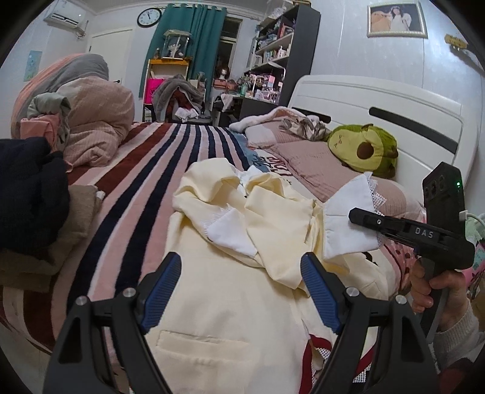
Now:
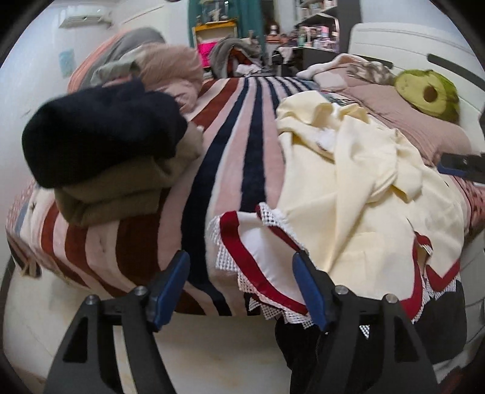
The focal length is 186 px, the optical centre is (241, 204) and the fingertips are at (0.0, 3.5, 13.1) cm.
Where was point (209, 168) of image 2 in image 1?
[94, 251]
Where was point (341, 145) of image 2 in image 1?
[236, 230]
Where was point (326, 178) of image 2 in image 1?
[206, 276]
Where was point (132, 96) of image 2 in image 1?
[25, 165]
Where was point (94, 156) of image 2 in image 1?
out of view
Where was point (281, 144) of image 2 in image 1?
[168, 228]
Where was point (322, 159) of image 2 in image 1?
[209, 250]
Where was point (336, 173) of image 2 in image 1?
[219, 269]
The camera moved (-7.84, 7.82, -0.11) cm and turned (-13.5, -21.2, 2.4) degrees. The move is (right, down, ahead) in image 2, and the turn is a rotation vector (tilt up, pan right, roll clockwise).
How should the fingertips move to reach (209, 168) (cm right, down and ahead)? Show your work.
In image 1: (94, 251)
Lens distortion: too large to triangulate
Estimated depth ≈ 29.3 cm
Right of the camera = (x - centre x) × depth / focal length = (209 - 241) × 29.3 / 186 = -5.0 cm
Down from the camera = (y - centre y) × depth / focal length = (168 - 204) × 29.3 / 186 = -5.7 cm
Offset = (right, down, depth) - fingertips = (-5.0, -5.7, 29.3) - (0.0, 3.5, 13.1) = (-5.0, -9.2, 16.2) cm
Between the fingers? no
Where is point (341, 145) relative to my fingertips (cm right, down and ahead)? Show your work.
In image 1: (236, 230)
Lens distortion: too large to triangulate
Estimated depth ≈ 27.7 cm
Right of the camera ≈ 17.4 cm
Down from the camera ≈ -10.3 cm
Offset = (right, down, depth) - fingertips = (17.4, -10.3, 27.7) - (0.0, 3.5, 13.1) = (17.4, -13.8, 14.6) cm
Between the fingers? no
